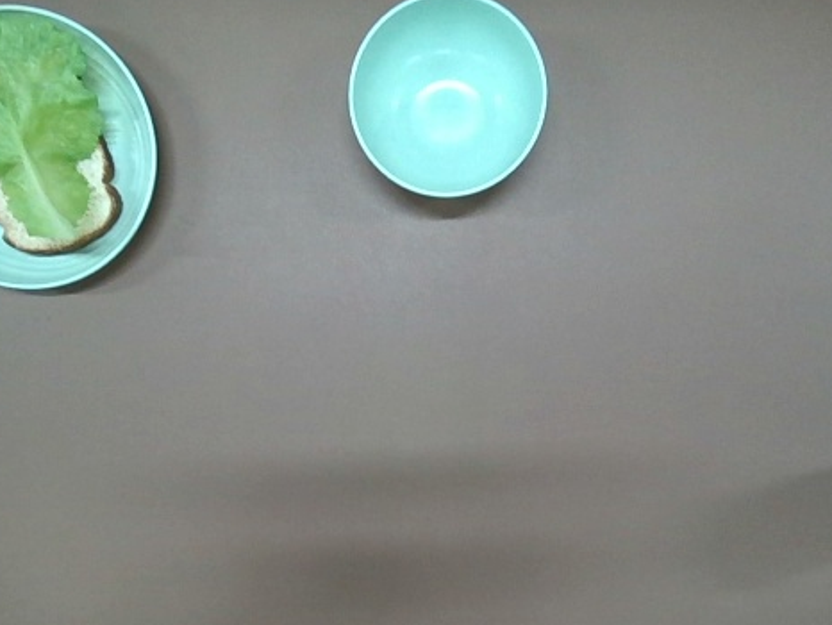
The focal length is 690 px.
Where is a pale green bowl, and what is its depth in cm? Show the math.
Position in the image: (447, 77)
Edges: (349, 94), (545, 94)
Apparent size = 545 - 349 = 196 px
True size ≈ 13.5 cm
Depth = focal length * true size / apparent size = 690 * 13.5 / 196 = 47.5 cm
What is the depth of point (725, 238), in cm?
53.0
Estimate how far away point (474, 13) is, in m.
0.468
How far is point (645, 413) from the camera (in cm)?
55.0
